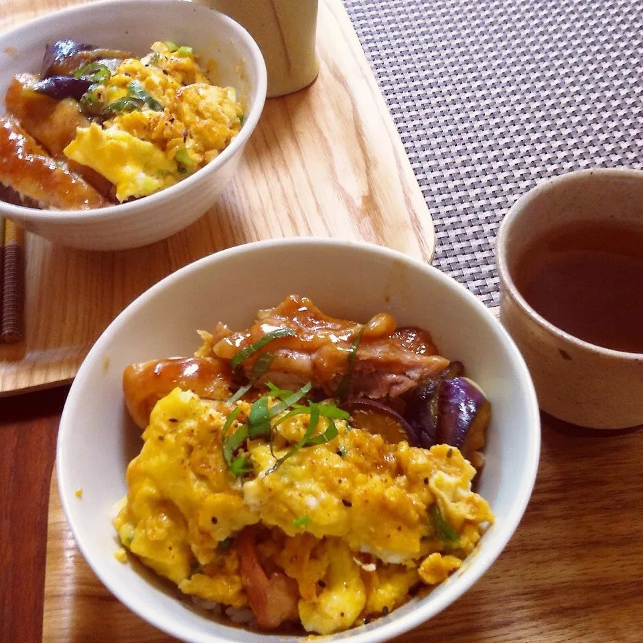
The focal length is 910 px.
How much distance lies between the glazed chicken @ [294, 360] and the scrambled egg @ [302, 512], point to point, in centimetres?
~5.3 cm
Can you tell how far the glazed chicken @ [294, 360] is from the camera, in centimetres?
I'd say 28.6 cm.
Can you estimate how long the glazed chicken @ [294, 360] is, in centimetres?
around 9.7 cm
